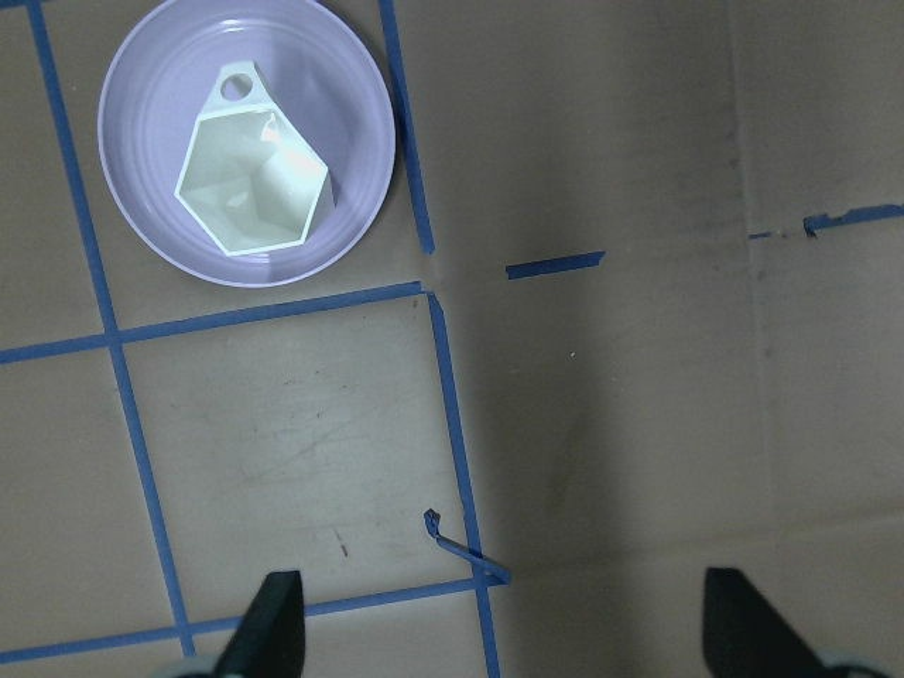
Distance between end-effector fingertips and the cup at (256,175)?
about 35.2 centimetres

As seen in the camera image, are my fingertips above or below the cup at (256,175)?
below

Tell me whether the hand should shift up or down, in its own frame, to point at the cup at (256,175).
up

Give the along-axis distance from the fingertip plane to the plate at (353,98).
about 31.8 centimetres

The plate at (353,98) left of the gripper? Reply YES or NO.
YES

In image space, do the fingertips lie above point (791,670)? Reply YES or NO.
YES

